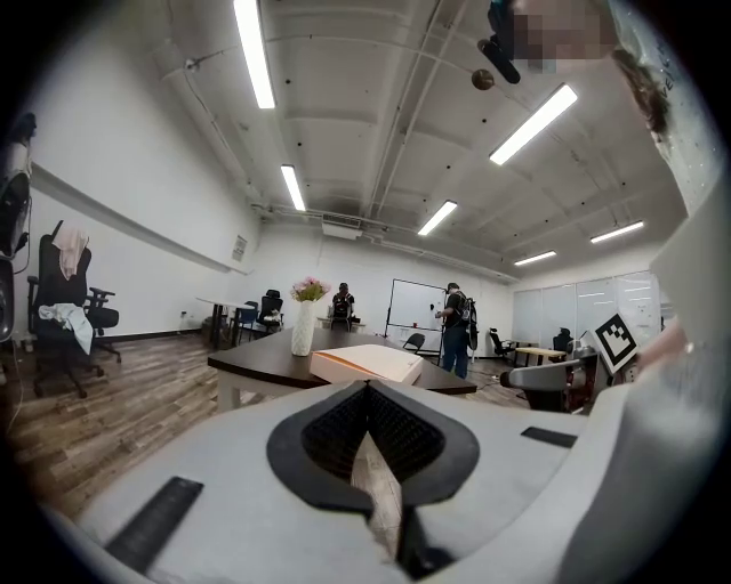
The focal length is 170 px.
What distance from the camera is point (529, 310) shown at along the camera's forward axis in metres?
4.389

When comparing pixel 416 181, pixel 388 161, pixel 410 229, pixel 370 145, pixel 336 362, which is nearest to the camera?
pixel 336 362

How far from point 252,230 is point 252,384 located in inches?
188.39

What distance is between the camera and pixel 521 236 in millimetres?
4124

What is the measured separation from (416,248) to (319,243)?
259.5 cm

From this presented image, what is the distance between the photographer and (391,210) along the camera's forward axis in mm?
4192

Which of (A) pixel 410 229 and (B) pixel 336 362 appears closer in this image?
(B) pixel 336 362

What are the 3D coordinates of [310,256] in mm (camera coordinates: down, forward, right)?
(-974, 4427, -1542)

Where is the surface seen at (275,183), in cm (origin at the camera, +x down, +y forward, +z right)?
(-238.2, 312.4, -199.7)

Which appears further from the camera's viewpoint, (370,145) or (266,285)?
(266,285)

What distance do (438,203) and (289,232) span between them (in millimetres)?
3921

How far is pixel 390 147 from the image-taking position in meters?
2.341

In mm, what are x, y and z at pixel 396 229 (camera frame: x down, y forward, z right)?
(-1762, 4652, 810)

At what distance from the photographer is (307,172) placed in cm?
297.0

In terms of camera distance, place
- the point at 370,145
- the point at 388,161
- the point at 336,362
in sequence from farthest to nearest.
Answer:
1. the point at 388,161
2. the point at 370,145
3. the point at 336,362

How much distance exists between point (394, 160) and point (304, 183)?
1978 millimetres

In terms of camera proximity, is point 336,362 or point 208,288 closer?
point 336,362

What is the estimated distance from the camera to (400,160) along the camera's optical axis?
2.631 m

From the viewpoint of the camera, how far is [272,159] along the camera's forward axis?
246.1cm

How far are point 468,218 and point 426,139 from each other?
8.542ft

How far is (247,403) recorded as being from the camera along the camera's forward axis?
119.9 centimetres

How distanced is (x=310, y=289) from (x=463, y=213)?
4625mm

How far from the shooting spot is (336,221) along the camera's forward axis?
13.096 ft
